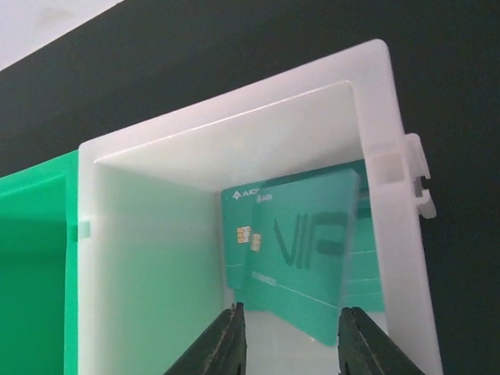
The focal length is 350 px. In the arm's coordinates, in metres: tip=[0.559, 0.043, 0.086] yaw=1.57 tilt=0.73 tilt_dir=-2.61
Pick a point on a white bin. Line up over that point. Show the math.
White bin: pixel (154, 176)
Where the gripper would land: (354, 300)
Error right in the picture ≈ -0.076 m
Error up in the picture ≈ 0.054 m
Picture right, in the arm's axes = (cos(yaw), sin(yaw)) = (cos(1.57), sin(1.57)) = (0.001, 1.000)
Picture up, in the arm's axes = (-sin(yaw), cos(yaw)) = (-1.000, 0.001)
Move = error right × picture right + error up × picture up = -0.076 × (0.001, 1.000) + 0.054 × (-1.000, 0.001) = (-0.054, -0.076) m
Goal = tip + move = (0.559, 0.043) + (-0.054, -0.076) = (0.505, -0.033) m
Length of the move = √((-0.054)² + (-0.076)²) = 0.093 m
Lined up before the move (within 0.02 m)? 0.093 ≥ 0.02, so no
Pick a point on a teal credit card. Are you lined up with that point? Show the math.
Teal credit card: pixel (296, 267)
Where the gripper would land: (354, 300)
Error right in the picture ≈ -0.028 m
Error up in the picture ≈ 0.014 m
Picture right, in the arm's axes = (cos(yaw), sin(yaw)) = (cos(1.57), sin(1.57)) = (0.001, 1.000)
Picture up, in the arm's axes = (-sin(yaw), cos(yaw)) = (-1.000, 0.001)
Move = error right × picture right + error up × picture up = -0.028 × (0.001, 1.000) + 0.014 × (-1.000, 0.001) = (-0.014, -0.028) m
Goal = tip + move = (0.559, 0.043) + (-0.014, -0.028) = (0.545, 0.015) m
Length of the move = √((-0.014)² + (-0.028)²) = 0.031 m
Lined up (within 0.02 m)? 0.031 ≥ 0.02, so no
